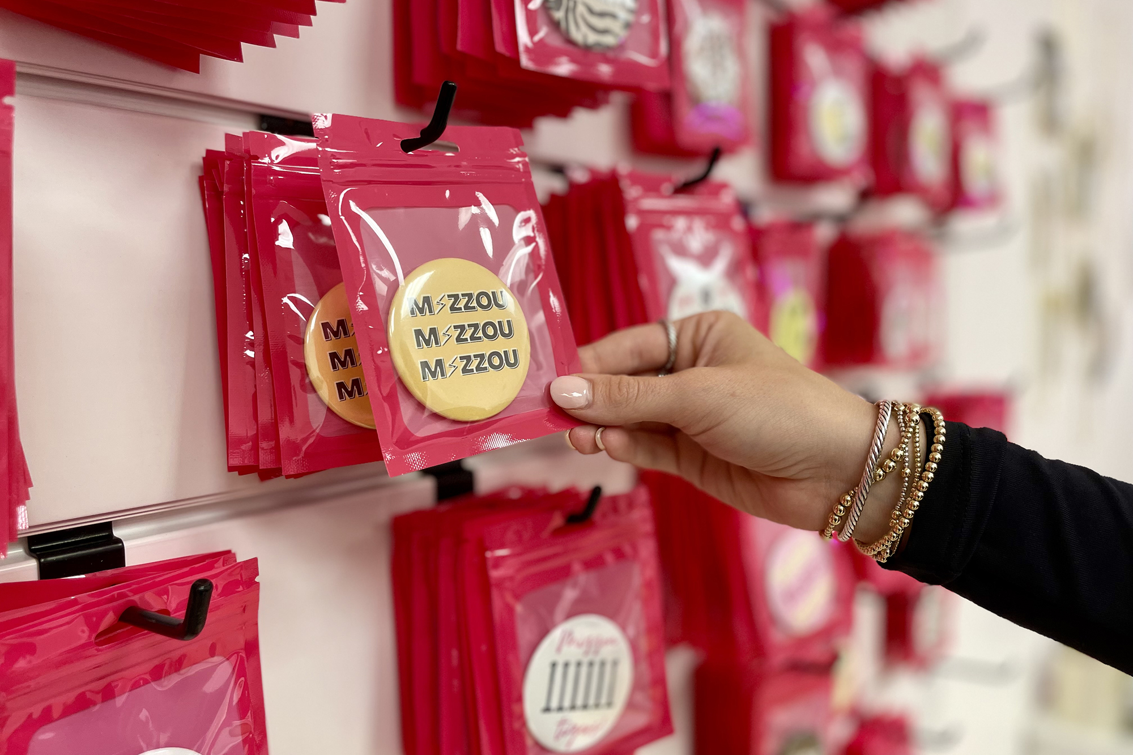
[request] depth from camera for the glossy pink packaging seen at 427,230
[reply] Estimated at 32.9 cm.
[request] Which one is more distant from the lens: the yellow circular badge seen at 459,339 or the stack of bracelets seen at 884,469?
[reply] The stack of bracelets is further.
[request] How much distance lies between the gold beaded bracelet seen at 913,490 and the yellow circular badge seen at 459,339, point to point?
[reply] About 18.9 cm, straight-line.
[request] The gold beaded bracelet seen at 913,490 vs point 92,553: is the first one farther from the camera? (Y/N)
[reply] Y
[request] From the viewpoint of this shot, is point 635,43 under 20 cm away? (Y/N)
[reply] N
